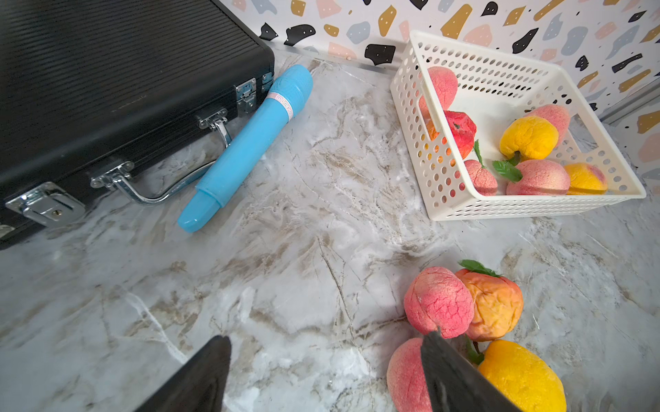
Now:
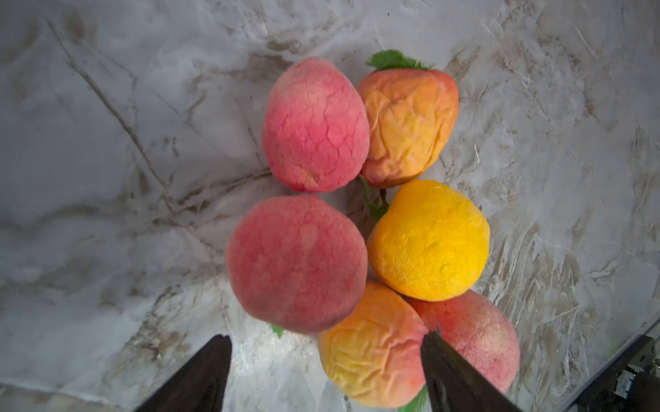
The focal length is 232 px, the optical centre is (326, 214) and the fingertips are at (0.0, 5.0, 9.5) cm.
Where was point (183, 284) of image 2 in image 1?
[353, 388]
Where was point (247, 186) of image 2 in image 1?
[390, 326]
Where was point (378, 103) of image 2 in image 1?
[475, 292]
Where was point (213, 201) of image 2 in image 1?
[372, 333]
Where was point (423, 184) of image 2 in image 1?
[508, 344]
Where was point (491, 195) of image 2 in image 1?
[556, 358]
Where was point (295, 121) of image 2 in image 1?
[441, 302]
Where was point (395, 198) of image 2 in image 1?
[489, 350]
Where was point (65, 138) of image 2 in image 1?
[314, 289]
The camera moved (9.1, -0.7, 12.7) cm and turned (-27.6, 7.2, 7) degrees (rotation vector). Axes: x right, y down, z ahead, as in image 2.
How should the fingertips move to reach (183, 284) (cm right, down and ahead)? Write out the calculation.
Match in image 1: (353, 388)
Lens distortion: small
Corrected for the turn = (353, 388) rotated by (27.6, -7.2, -7) degrees = (332, 249)
Disparity in x = 332 - 183 = 149 px
Pixels from centre = 332 - 326 = 6 px
Depth = (focal length * move right - pixels from centre * move ahead) / disparity = (232 * 9.1 - 6 * 12.7) / 149 = (2111.2 - 76.2) / 149 = 2035 / 149 = 13.7 cm
Right of the camera: about -8.5 cm
Down from the camera: about 3.9 cm
Offset = (right, down, depth) - fingertips = (-8.5, 3.9, 13.7) - (0.0, 5.0, 9.5) = (-8.5, -1.1, 4.2) cm
If I closed now, would that point be between the fingertips? no
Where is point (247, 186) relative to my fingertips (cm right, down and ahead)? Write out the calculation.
Match in image 1: (390, 326)
Lens distortion: small
Corrected for the turn = (390, 326) rotated by (27.6, -7.2, -7) degrees = (360, 200)
Disparity in x = 360 - 247 = 113 px
Pixels from centre = 360 - 326 = 34 px
Depth = (focal length * move right - pixels from centre * move ahead) / disparity = (232 * 9.1 - 34 * 12.7) / 113 = (2111.2 - 431.8) / 113 = 1679.4 / 113 = 14.9 cm
Right of the camera: about -5.1 cm
Down from the camera: about -1.6 cm
Offset = (right, down, depth) - fingertips = (-5.1, -1.6, 14.9) - (0.0, 5.0, 9.5) = (-5.1, -6.6, 5.4) cm
If I closed now, would that point be between the fingertips? no
